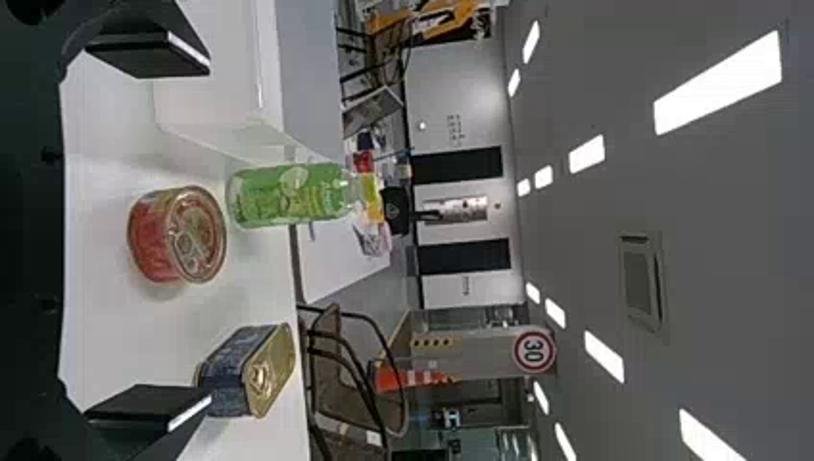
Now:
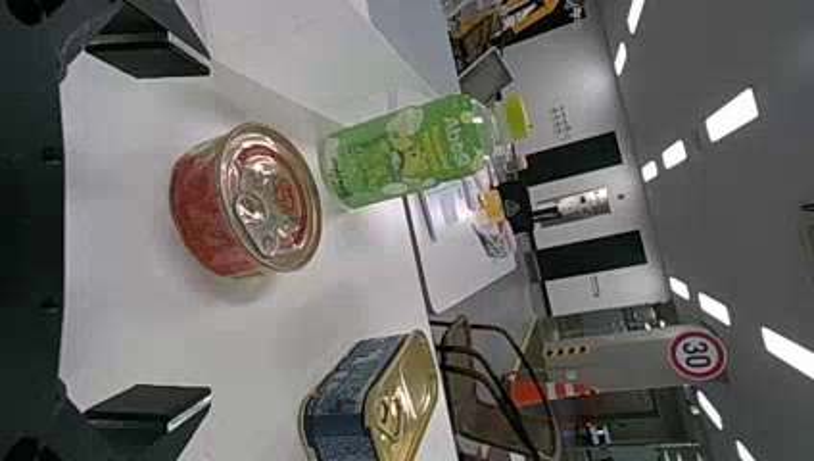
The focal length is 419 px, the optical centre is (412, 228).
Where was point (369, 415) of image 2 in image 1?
[245, 376]
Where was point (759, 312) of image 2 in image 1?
[585, 318]
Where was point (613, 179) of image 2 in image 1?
[493, 189]
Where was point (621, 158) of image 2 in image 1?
[502, 171]
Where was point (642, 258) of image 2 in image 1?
[507, 263]
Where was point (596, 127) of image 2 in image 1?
[485, 139]
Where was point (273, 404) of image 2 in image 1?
[179, 367]
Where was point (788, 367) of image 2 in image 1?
[597, 363]
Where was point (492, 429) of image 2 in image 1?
[350, 409]
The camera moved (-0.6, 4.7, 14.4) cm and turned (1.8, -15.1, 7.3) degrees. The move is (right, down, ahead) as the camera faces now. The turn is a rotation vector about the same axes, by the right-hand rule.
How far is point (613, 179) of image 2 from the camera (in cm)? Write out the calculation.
Same point in image 1: (493, 189)
Lens distortion: small
With the camera's turn undone = (493, 189) rotated by (-1.8, 15.1, -7.3) degrees = (610, 181)
Parallax in x = 610 - 613 = -3 px, too small to triangulate
Estimated depth ≈ 670.8 cm
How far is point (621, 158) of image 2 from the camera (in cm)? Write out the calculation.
Same point in image 1: (502, 171)
Lens distortion: small
With the camera's turn undone = (502, 171) rotated by (-1.8, 15.1, -7.3) degrees = (618, 160)
Parallax in x = 618 - 621 = -3 px, too small to triangulate
Estimated depth ≈ 668.1 cm
